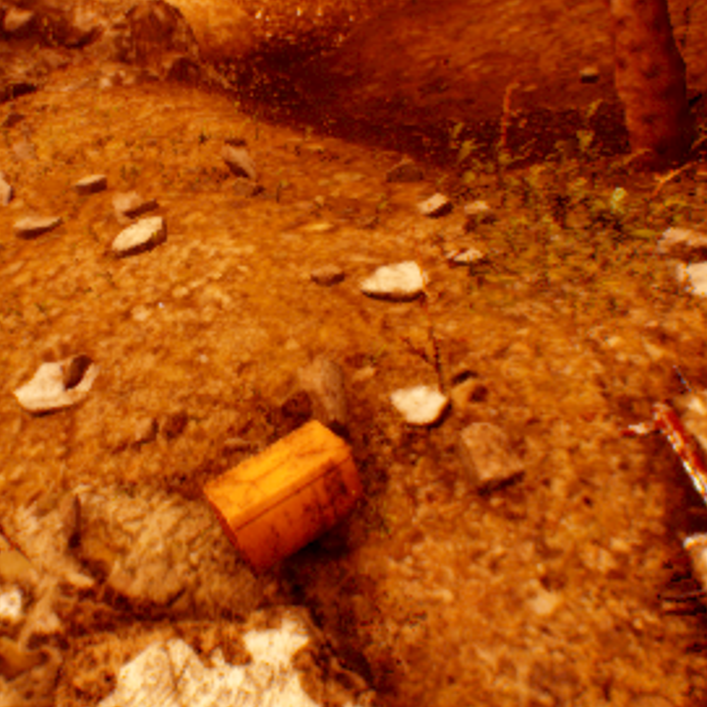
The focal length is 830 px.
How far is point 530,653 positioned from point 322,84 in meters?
10.4

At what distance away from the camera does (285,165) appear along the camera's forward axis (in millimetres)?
8226

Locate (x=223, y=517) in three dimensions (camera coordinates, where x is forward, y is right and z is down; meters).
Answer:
(4.31, -0.69, 0.81)

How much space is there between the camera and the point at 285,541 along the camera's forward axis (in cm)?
439

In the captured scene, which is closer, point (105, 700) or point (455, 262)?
point (105, 700)

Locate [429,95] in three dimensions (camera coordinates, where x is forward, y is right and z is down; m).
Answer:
(11.46, 0.98, -3.60)

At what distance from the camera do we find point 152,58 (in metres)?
11.8

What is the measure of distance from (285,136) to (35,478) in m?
4.92

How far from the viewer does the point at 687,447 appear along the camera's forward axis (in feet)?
14.5

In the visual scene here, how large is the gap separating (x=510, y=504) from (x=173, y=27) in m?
10.3

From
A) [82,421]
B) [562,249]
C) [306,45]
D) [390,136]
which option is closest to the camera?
[82,421]

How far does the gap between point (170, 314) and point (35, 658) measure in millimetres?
2496

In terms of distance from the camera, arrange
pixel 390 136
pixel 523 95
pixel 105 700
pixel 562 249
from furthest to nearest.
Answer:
pixel 523 95 → pixel 390 136 → pixel 562 249 → pixel 105 700

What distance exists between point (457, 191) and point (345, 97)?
5.78 m

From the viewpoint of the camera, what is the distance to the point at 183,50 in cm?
1186

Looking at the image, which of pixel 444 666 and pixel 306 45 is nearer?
pixel 444 666

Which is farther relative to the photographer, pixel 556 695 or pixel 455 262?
pixel 455 262

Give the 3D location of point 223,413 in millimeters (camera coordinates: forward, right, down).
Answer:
(5303, -855, 358)

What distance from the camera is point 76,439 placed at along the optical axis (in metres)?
5.45

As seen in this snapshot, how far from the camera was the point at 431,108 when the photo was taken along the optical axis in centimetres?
1096

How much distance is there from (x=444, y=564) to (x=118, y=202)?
4614 mm

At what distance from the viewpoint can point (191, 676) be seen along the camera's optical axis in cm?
383

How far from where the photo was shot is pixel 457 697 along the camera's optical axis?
13.2ft
